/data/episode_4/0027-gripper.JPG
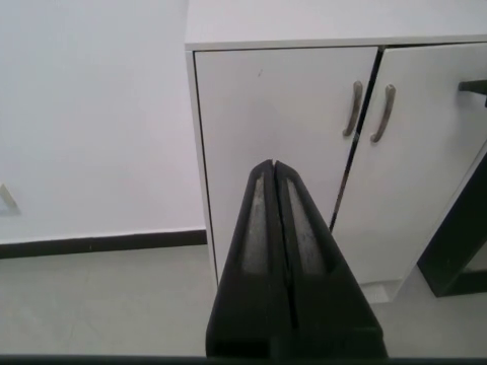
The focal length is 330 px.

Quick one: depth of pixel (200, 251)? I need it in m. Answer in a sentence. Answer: Pixel (200, 251) is at a depth of 1.055 meters.
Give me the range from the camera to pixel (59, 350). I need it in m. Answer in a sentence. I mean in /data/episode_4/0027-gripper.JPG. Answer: The camera is separated from pixel (59, 350) by 0.819 meters.
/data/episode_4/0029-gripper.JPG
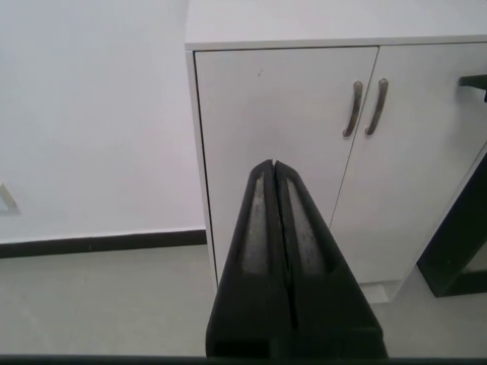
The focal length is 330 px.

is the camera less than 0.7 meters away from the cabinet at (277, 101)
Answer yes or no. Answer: yes
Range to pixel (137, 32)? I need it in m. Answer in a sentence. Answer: The estimated depth of pixel (137, 32) from the camera is 0.640 meters.
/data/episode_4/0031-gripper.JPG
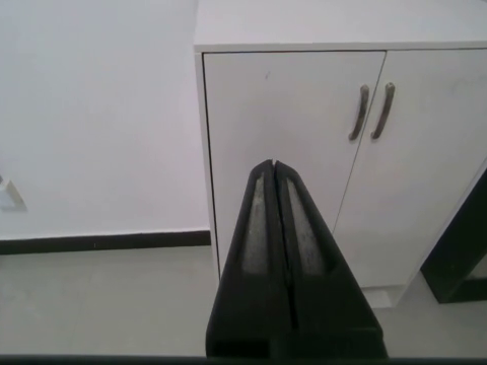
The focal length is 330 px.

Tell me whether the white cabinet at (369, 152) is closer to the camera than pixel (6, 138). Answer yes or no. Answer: yes
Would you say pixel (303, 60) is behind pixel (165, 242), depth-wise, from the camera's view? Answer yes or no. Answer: no
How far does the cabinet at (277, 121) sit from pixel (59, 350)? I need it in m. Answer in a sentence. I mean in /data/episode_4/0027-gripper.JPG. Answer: Measured in 3D, the distance from pixel (59, 350) to the cabinet at (277, 121) is 0.792 meters.
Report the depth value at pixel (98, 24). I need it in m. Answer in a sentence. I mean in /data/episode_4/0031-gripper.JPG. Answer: Pixel (98, 24) appears at a camera distance of 0.630 meters.
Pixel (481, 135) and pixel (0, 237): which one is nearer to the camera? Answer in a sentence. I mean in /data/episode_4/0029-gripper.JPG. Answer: Of the two, pixel (481, 135) and pixel (0, 237), the one nearest the camera is pixel (481, 135).
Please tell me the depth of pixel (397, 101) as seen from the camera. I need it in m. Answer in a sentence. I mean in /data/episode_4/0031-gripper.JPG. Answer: The distance between the lens and pixel (397, 101) is 0.478 meters.
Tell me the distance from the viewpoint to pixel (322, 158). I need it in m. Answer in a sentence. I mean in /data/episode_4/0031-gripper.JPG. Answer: The distance from the camera to pixel (322, 158) is 0.536 meters.
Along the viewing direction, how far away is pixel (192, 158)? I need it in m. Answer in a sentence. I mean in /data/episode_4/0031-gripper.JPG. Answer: The scene depth at pixel (192, 158) is 0.852 meters.
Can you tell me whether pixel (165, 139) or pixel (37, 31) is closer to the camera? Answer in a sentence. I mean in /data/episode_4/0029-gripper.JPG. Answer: Depth-wise, of pixel (165, 139) and pixel (37, 31), the nearer is pixel (37, 31).
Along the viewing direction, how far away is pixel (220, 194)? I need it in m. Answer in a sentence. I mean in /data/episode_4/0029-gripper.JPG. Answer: The depth of pixel (220, 194) is 0.562 meters.
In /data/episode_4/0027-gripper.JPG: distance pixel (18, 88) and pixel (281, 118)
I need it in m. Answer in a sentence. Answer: Going straight from pixel (18, 88) to pixel (281, 118) covers 0.570 meters.
